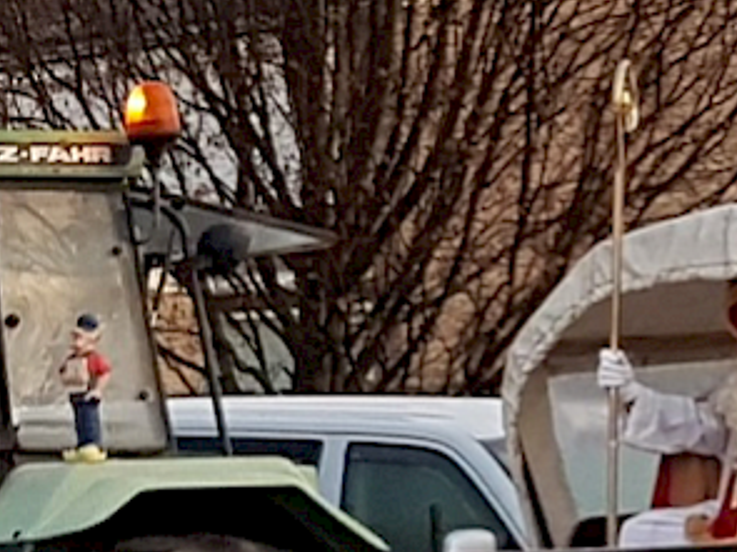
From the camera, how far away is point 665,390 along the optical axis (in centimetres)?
1188

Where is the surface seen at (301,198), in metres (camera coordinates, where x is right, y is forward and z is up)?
(-0.35, 18.93, 0.40)

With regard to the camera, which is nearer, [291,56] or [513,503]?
[513,503]

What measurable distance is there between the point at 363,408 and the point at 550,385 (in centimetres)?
163

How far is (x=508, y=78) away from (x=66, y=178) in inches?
375

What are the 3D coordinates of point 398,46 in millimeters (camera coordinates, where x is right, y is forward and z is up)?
(151, 18806, 1179)

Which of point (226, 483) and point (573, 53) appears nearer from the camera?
point (226, 483)

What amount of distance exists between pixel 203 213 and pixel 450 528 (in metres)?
3.29

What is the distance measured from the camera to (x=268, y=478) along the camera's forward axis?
981 cm

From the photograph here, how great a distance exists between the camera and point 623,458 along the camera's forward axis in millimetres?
12326

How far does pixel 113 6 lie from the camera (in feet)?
61.6

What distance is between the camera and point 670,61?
63.3 feet

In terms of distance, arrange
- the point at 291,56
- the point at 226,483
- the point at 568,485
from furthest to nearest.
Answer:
the point at 291,56 → the point at 568,485 → the point at 226,483

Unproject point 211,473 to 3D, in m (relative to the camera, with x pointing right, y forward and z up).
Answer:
(-0.42, 9.68, -0.53)

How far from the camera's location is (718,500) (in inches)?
432

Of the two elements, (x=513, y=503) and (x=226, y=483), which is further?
(x=513, y=503)

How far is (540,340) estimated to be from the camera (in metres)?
11.7

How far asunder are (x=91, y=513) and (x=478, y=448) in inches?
155

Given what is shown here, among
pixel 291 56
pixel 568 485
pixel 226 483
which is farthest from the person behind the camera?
pixel 291 56

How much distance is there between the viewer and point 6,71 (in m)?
19.3

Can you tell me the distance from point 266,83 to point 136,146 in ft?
30.0

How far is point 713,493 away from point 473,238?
8172mm

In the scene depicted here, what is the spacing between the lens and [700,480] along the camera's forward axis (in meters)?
11.2
